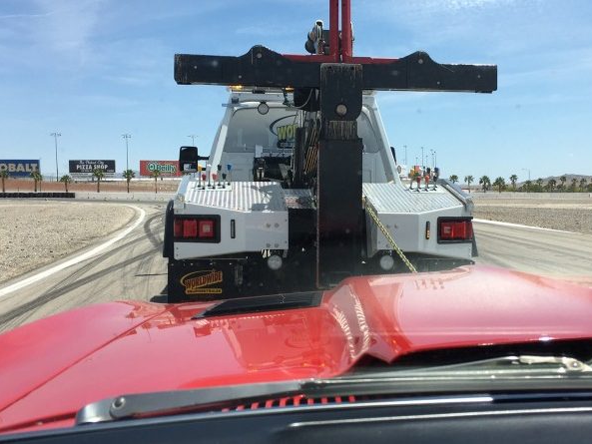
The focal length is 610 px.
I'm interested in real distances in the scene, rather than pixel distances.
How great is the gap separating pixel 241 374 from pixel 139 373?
1.07 ft

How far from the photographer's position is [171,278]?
208 inches

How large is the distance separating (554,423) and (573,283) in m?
1.54

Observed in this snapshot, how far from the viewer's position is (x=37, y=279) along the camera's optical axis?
9.08 meters

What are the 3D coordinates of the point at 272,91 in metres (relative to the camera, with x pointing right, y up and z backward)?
(-0.32, 1.76, -8.18)

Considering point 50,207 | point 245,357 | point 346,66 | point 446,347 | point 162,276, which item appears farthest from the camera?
point 50,207

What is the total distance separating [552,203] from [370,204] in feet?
159

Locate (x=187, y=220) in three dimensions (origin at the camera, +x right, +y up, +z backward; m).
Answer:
(-0.89, 0.02, -5.06)

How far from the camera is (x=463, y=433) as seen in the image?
1220 mm

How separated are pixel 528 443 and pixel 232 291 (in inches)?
166

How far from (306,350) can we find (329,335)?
0.18m

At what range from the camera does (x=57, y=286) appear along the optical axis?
8348mm

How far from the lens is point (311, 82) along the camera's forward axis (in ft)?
14.7

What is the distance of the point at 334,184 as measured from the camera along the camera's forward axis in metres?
4.56

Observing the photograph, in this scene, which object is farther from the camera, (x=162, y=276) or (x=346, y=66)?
(x=162, y=276)

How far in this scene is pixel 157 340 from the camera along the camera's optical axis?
7.57ft

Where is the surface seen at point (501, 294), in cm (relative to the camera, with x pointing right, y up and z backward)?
(76, -27, -220)

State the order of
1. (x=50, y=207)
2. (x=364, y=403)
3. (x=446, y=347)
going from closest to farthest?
(x=364, y=403) < (x=446, y=347) < (x=50, y=207)

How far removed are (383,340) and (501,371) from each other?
1.33ft

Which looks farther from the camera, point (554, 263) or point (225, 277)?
point (554, 263)

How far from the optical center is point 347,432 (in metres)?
1.23

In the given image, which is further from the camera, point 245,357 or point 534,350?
point 245,357

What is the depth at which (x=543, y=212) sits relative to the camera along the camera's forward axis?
3093 centimetres
